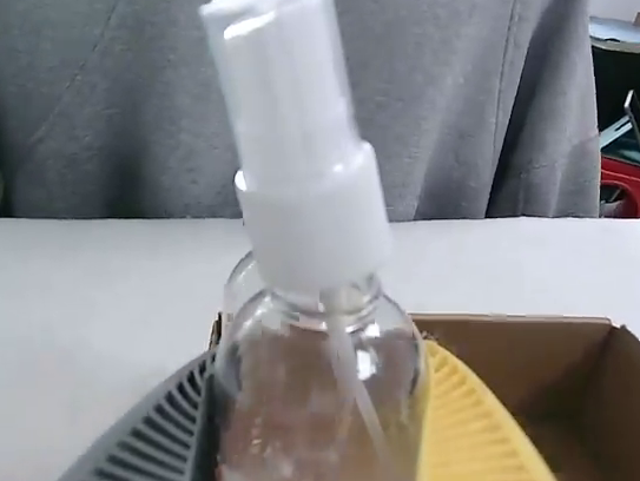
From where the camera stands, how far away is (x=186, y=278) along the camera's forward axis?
315 mm

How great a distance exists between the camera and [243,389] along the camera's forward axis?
103 mm

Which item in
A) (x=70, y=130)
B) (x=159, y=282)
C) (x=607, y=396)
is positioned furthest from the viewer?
(x=70, y=130)

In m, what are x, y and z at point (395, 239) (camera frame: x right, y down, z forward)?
(0.054, 0.000, 0.382)

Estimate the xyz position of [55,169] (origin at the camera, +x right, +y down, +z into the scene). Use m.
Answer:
(-0.195, -0.053, 0.389)

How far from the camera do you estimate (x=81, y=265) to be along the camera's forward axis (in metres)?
0.317

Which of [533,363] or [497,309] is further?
[497,309]

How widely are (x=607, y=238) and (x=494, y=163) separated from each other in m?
0.103

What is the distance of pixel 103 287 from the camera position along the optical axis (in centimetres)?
30.1

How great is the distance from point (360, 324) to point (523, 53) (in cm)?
32.3

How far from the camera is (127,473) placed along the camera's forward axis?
0.081 meters

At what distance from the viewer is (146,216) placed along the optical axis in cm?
40.0

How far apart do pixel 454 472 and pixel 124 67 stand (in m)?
0.335

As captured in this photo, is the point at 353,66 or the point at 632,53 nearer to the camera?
the point at 353,66

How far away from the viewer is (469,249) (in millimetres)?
377

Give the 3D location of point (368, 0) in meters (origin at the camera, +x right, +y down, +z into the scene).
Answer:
(0.030, -0.150, 0.337)

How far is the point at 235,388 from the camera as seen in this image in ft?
0.341

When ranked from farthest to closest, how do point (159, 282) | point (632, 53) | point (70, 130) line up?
point (632, 53), point (70, 130), point (159, 282)

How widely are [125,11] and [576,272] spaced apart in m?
0.337

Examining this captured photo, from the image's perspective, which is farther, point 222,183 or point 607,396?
point 222,183

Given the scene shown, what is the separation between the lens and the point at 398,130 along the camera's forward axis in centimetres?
37.8

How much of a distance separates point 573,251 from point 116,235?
1.046ft

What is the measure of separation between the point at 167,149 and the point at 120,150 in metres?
0.036
